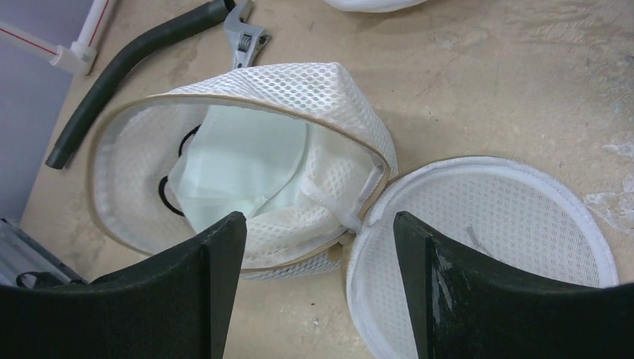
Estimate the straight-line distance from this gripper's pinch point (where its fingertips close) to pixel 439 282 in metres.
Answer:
0.067

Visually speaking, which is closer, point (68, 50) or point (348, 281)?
point (348, 281)

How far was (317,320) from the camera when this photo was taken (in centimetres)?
27.4

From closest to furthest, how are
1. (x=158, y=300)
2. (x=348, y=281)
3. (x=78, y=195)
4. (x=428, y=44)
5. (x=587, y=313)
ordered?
(x=587, y=313) → (x=158, y=300) → (x=348, y=281) → (x=428, y=44) → (x=78, y=195)

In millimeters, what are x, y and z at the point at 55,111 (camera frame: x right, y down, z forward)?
(-490, -135, 587)

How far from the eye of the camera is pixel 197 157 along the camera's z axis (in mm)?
230

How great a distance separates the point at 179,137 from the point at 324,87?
0.110 m

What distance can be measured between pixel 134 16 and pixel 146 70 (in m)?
0.118

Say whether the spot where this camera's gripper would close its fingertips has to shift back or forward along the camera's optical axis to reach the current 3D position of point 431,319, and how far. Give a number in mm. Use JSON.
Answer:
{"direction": "back", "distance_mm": 48}

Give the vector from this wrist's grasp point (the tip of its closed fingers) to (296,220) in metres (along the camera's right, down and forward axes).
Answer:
(-0.015, 0.007, 0.054)

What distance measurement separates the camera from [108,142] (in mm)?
188

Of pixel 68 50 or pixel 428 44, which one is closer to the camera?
pixel 428 44

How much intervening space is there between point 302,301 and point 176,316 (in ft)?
0.710

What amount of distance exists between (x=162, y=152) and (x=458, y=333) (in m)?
0.212

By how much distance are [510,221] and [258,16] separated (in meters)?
0.340

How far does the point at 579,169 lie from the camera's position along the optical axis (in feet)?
0.695

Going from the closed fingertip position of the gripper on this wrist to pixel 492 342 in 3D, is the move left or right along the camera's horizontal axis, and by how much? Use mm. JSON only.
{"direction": "right", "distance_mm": 36}

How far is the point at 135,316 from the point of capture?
63 mm

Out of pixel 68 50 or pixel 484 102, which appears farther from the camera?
pixel 68 50

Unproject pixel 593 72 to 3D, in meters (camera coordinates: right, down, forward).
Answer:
(0.184, -0.077, 0.219)

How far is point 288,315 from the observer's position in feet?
0.945

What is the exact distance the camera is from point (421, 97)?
27.0 cm

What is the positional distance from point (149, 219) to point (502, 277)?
8.59 inches

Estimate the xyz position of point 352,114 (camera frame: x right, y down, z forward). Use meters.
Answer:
(0.018, -0.043, 0.201)

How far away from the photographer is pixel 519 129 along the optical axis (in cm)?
23.3

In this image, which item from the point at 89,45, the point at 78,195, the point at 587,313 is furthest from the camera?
the point at 89,45

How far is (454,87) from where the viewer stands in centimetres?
25.9
